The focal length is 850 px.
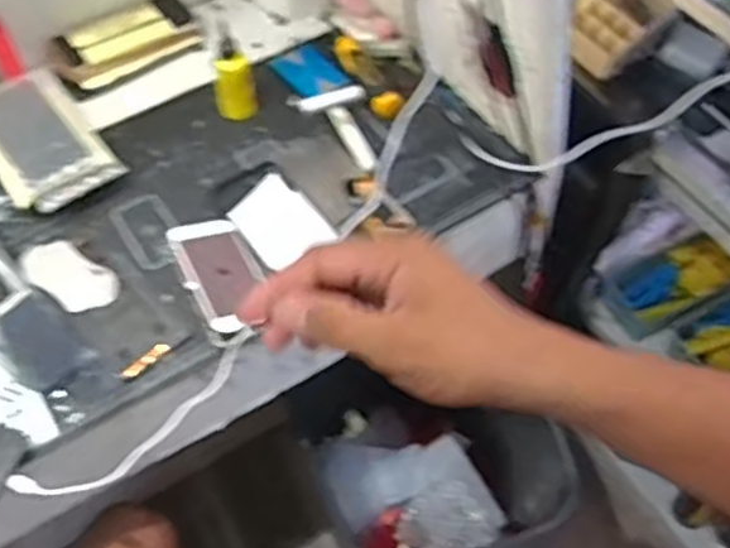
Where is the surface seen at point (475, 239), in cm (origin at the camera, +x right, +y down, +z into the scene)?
(12.2, -3.9, 94.2)

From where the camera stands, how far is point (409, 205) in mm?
904

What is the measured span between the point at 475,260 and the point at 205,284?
30.5cm

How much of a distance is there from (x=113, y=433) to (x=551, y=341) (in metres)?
0.490

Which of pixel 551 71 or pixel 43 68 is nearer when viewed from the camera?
pixel 551 71

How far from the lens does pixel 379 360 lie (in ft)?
1.290

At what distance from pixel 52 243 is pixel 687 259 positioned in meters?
0.957

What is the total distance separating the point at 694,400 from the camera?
1.322 ft

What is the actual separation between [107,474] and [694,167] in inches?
47.19

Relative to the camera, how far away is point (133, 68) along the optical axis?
996 mm

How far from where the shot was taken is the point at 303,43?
40.26 inches

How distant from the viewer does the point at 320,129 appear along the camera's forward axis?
37.37 inches

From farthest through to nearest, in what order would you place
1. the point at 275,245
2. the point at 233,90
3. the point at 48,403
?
the point at 233,90
the point at 275,245
the point at 48,403

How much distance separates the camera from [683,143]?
1.536 m

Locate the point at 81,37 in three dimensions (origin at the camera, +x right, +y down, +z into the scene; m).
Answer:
(-0.331, -0.276, 0.992)

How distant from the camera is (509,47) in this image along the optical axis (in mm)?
844

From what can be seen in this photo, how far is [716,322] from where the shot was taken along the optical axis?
1318 millimetres

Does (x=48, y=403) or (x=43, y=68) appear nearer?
(x=48, y=403)

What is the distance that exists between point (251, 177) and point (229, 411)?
0.249 meters

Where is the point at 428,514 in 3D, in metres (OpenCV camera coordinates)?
(0.098, 0.369, 1.319)

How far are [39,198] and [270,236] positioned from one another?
0.237 m

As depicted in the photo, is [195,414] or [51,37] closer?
[195,414]

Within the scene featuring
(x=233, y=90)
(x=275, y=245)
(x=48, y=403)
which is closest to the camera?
(x=48, y=403)
